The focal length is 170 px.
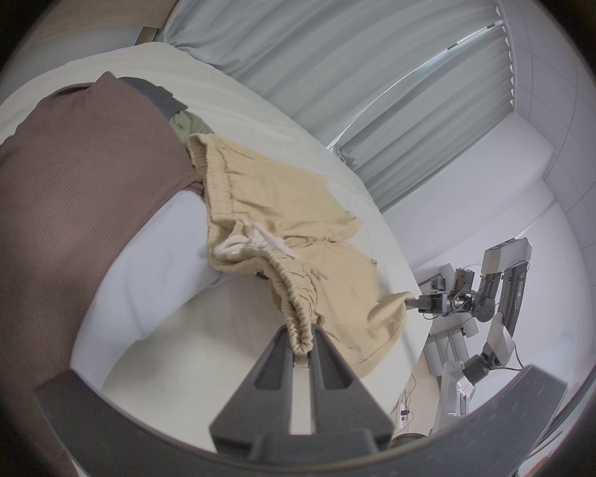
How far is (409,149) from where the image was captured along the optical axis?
1414 millimetres

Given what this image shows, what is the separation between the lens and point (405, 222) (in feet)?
6.70

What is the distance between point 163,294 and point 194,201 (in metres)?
0.10

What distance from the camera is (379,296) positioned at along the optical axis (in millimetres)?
376

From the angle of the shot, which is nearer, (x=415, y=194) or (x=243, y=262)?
(x=243, y=262)

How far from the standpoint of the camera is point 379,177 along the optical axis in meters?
1.70

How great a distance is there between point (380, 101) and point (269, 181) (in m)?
1.35

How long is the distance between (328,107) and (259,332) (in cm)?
138.1

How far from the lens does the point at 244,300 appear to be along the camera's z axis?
0.17m

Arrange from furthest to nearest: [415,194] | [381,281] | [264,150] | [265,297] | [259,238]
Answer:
[415,194] → [381,281] → [264,150] → [265,297] → [259,238]

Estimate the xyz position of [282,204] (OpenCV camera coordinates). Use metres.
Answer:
(-0.027, -0.060, 0.289)

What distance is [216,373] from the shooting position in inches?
4.36

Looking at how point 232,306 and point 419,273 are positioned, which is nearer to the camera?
point 232,306

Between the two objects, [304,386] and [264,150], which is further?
[264,150]

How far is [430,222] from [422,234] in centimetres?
19.3

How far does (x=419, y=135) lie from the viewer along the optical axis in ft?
4.11

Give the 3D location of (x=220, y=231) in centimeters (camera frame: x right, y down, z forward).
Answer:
(-8.4, -0.8, 17.1)

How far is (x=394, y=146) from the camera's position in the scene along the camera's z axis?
1359mm

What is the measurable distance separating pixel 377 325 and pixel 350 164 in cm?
154.3

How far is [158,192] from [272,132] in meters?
0.52

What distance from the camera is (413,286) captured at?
0.84 metres

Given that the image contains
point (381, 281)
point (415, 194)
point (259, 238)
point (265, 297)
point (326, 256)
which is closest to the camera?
point (259, 238)

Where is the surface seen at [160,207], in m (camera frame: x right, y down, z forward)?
(-0.123, -0.028, 0.122)
